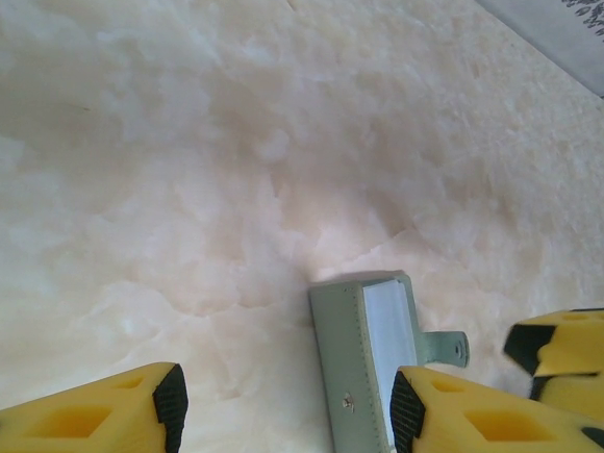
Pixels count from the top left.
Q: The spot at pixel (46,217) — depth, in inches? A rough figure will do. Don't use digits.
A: Six inches
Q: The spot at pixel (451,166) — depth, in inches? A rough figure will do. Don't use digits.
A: Fourteen inches
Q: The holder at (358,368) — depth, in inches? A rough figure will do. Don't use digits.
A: Eight inches
